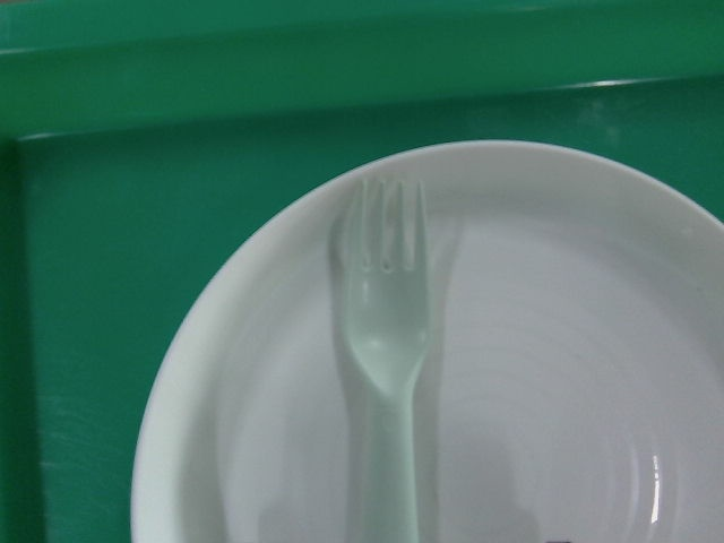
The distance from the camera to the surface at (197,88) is 14 cm.
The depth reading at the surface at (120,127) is 15 cm.
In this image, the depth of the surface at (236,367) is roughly 14 cm.
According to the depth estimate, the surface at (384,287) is 14 cm from the camera.
